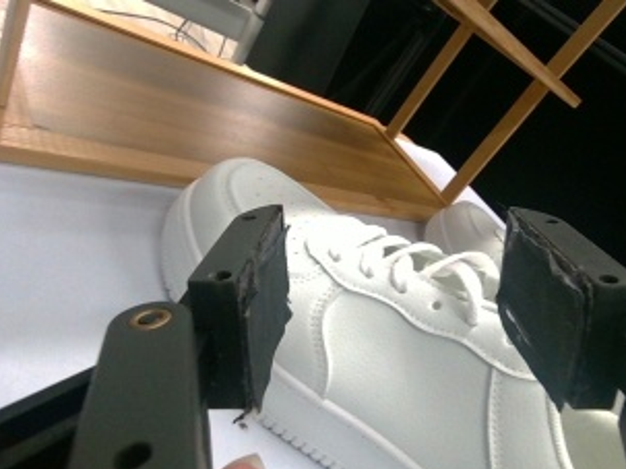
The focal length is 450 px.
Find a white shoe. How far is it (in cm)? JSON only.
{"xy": [405, 397], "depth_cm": 18.4}
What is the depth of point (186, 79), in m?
0.398
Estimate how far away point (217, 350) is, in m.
0.079
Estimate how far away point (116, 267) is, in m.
0.213
